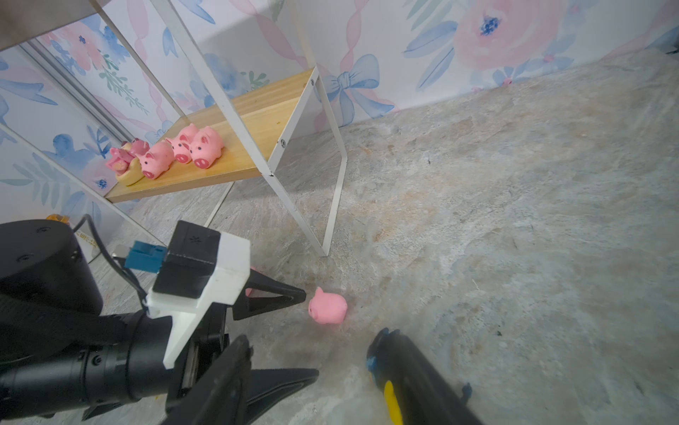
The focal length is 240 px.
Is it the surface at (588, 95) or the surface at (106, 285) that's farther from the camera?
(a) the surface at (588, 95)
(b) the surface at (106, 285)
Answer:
(b) the surface at (106, 285)
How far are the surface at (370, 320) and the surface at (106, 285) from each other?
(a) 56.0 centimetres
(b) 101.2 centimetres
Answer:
(a) 56.0 centimetres
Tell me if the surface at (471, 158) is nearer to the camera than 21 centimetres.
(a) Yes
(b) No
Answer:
(b) No
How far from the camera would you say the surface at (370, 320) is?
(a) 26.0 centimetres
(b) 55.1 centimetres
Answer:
(a) 26.0 centimetres
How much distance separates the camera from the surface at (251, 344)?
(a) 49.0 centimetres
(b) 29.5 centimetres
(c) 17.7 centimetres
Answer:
(b) 29.5 centimetres
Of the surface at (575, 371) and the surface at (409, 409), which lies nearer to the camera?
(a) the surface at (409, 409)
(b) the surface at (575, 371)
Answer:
(a) the surface at (409, 409)
